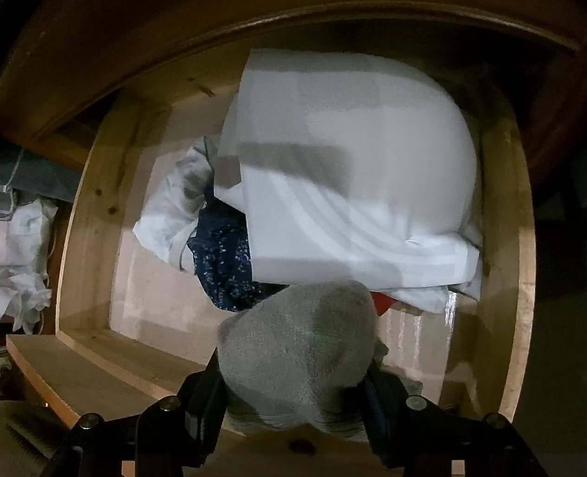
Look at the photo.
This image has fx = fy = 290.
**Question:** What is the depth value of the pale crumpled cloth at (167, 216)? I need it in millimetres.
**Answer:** 211 mm

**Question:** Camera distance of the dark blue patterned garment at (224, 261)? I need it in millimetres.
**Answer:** 184 mm

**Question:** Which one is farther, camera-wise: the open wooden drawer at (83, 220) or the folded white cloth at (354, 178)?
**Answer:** the open wooden drawer

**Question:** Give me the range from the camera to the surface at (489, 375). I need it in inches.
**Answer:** 4.4 in

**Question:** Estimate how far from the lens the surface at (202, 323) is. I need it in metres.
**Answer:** 0.222 m

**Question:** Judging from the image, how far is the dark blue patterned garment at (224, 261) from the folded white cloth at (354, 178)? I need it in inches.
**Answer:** 4.1 in

